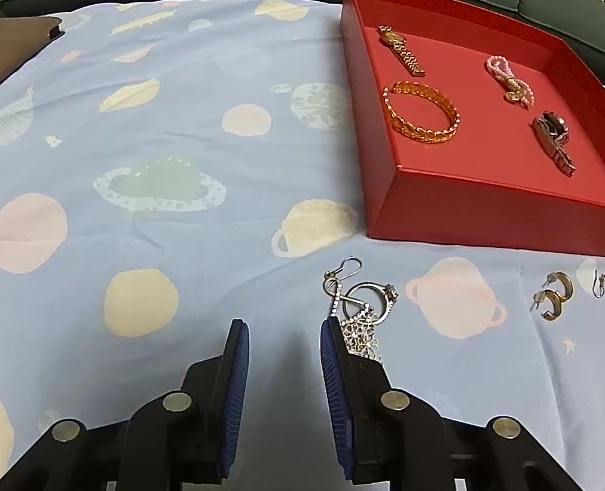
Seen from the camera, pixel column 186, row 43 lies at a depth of 253 millimeters.
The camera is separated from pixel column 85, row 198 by 173 millimeters.
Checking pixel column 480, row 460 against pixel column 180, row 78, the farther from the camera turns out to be pixel column 180, row 78.
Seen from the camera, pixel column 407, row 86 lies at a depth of 241 millimeters.
